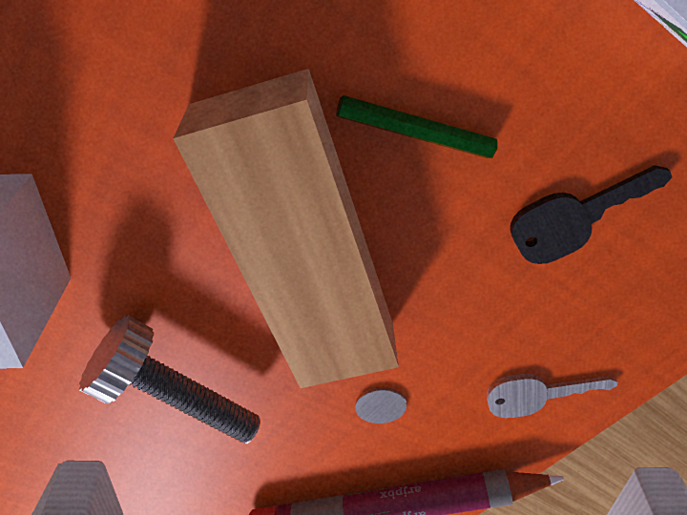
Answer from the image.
- How far do you reckon the bolt located at 159,381 is from the coin located at 381,404?
- About 3.5in.
- Say how much deeper the coin located at 381,404 sits than the key located at 574,217.
- About 2.1in.
- How far is the key located at 574,217 to the spot at 303,52?
- About 3.8in.
- From this vantage point, how far off is the spot at 536,67?
- About 6.3in.
- When you look at this picture and think about how far things are from the camera, which would you say is nearer, the spot at 446,500 or the bolt located at 159,381?
- The bolt located at 159,381.
- What distance is the marker located at 426,496 from the camera at?
- About 10.5in.
